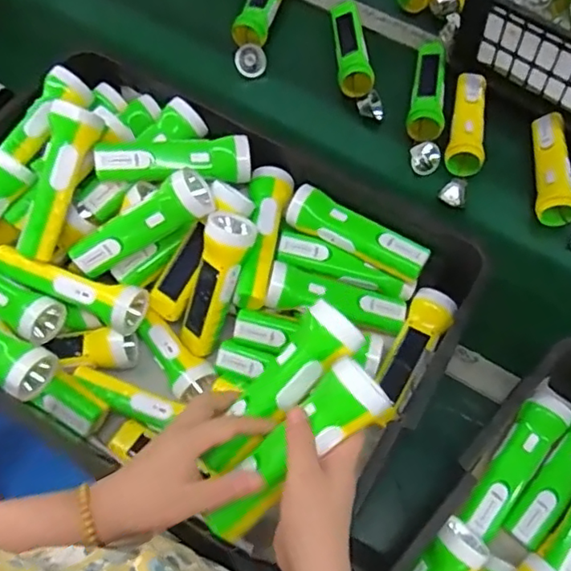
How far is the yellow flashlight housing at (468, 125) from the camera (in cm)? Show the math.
Opposite edges: (466, 73), (464, 178)
Real span ≈ 15.4 cm
Apparent span = √((466 − 464)² + (178 − 73)²) = 105 px
Focal length ≈ 570 px
Distance = focal length × real span / apparent span = 570 × 15.4 / 105 = 83.6 cm
